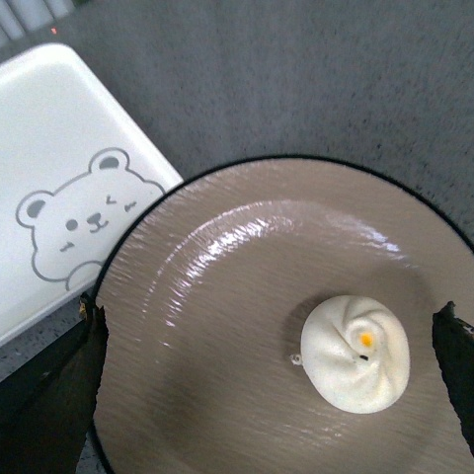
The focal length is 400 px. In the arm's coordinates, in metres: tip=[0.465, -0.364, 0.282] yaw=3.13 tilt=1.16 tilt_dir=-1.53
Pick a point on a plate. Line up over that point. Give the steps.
Plate: at (208, 290)
Going straight down, the gripper lands at: (269, 427)
Error right in the picture ≈ -0.033 m
Error up in the picture ≈ 0.075 m
Picture right, in the arm's axes = (cos(yaw), sin(yaw)) = (cos(3.13), sin(3.13)) = (-1.000, 0.012)
Picture up, in the arm's axes = (-sin(yaw), cos(yaw)) = (-0.012, -1.000)
Move = error right · picture right + error up · picture up = -0.033 · (-1.000, 0.012) + 0.075 · (-0.012, -1.000) = (0.032, -0.075) m
Target = tip + move = (0.465, -0.364) + (0.032, -0.075) = (0.497, -0.439) m
Distance to move = √(0.032² + (-0.075)²) = 0.082 m
Lined up to begin with (within 0.02 m)? 0.082 ≥ 0.02, so no
